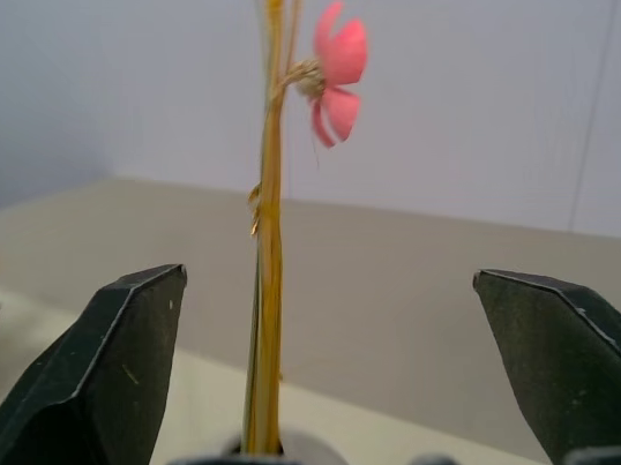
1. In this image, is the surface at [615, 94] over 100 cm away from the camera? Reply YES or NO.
NO
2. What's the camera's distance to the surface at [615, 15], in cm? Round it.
47 cm
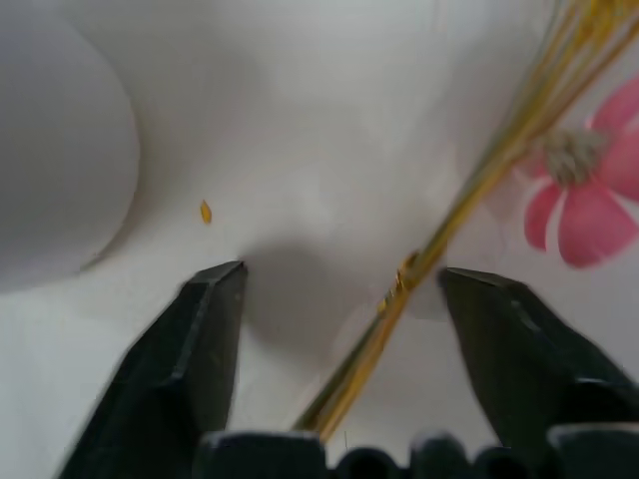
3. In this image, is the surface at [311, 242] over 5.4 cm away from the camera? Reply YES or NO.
YES
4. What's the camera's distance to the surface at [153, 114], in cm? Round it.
11 cm
